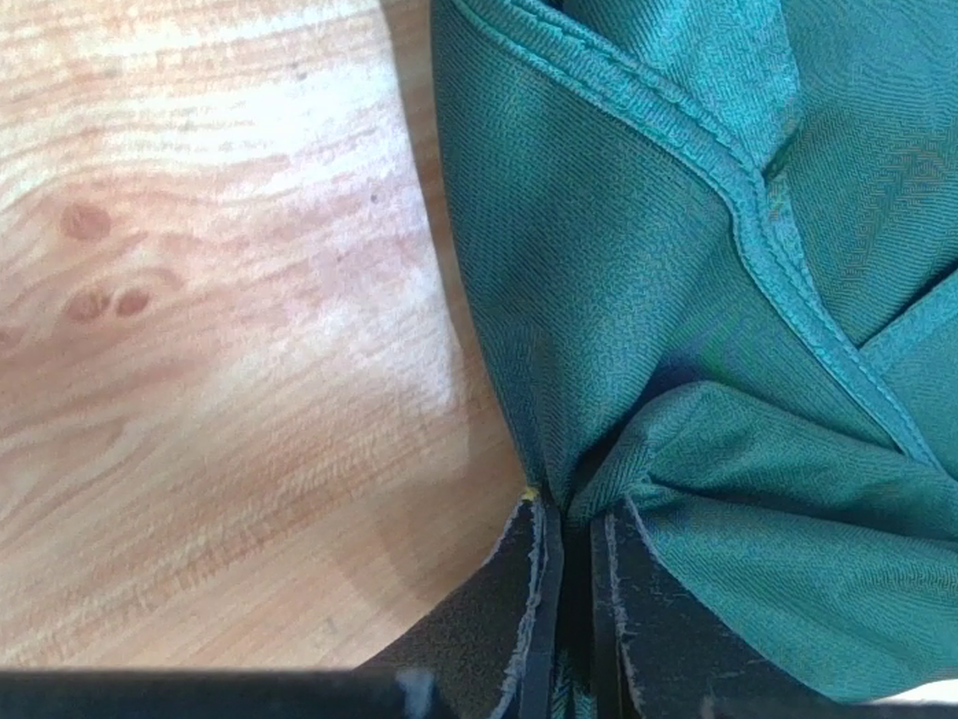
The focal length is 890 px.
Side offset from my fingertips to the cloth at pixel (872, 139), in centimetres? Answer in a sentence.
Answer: The side offset from the fingertips to the cloth at pixel (872, 139) works out to 5.5 cm to the right.
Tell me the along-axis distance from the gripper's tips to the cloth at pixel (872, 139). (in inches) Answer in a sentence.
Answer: The approach depth from the fingertips to the cloth at pixel (872, 139) is about 2.5 in.
